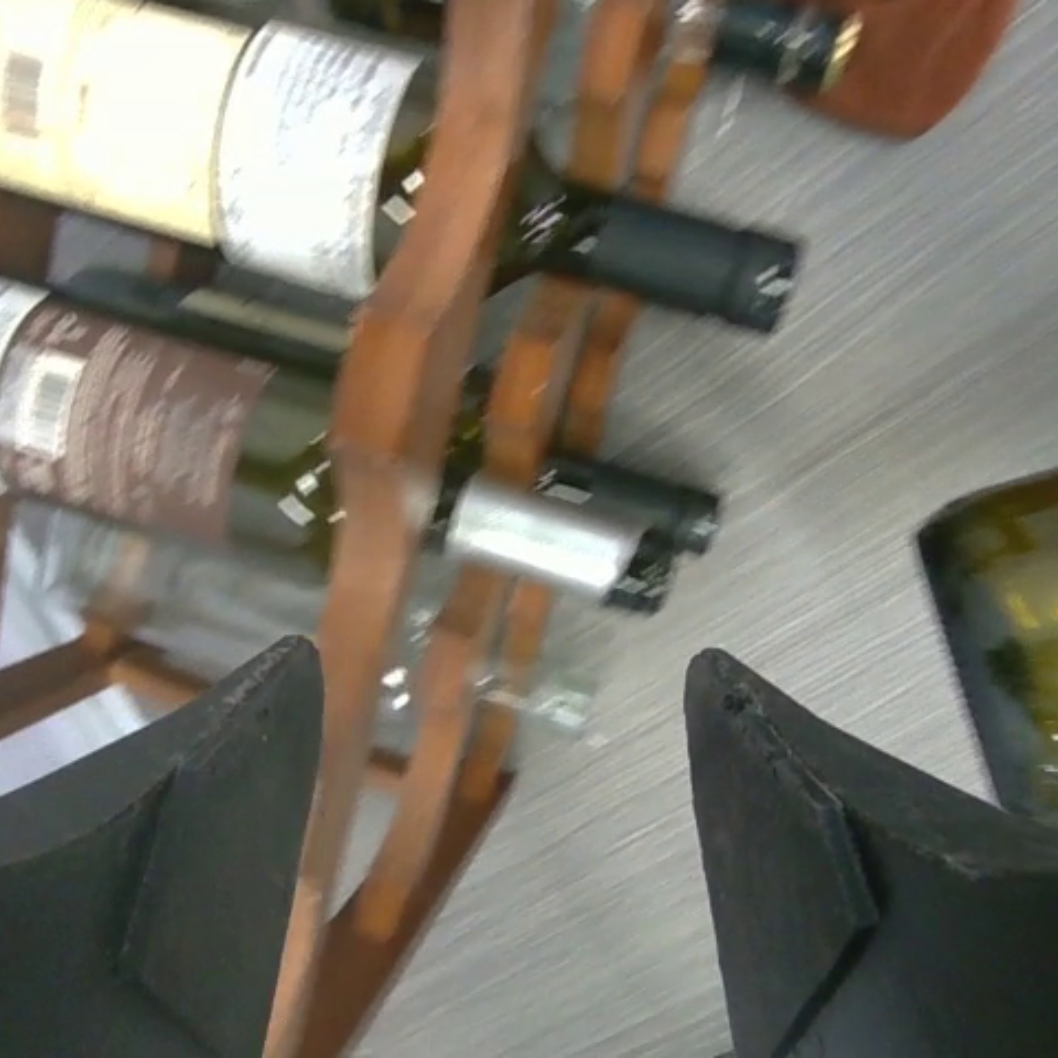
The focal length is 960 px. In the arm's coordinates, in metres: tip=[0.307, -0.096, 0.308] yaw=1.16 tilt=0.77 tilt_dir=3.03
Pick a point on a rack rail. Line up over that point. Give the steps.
Rack rail: pixel (406, 441)
Where the gripper would land: (641, 523)
Offset right in the image ≈ -0.030 m
Offset up in the image ≈ 0.031 m
Image right, in the arm's axes = (cos(yaw), sin(yaw)) = (cos(1.16), sin(1.16)) = (0.399, 0.917)
Image up, in the arm's axes = (-sin(yaw), cos(yaw)) = (-0.917, 0.399)
Move = offset right × image right + offset up × image up = -0.030 × (0.399, 0.917) + 0.031 × (-0.917, 0.399) = (-0.040, -0.015) m
New position = tip + move = (0.307, -0.096) + (-0.040, -0.015) = (0.267, -0.111) m
Distance to move = √((-0.040)² + (-0.015)²) = 0.043 m
Lined up already (within 0.02 m)? 0.043 ≥ 0.02, so no
